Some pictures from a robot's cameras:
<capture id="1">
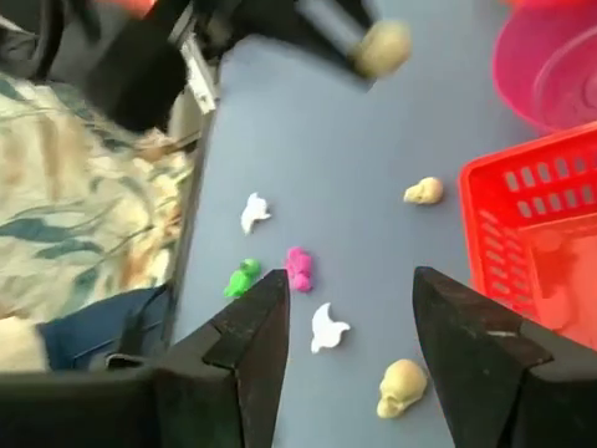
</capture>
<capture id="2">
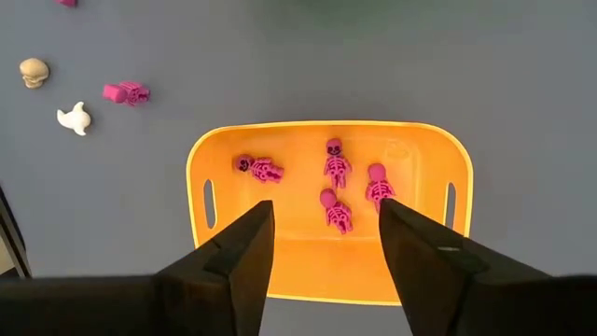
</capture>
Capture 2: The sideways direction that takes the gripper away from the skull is right.
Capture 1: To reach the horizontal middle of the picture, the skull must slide left.
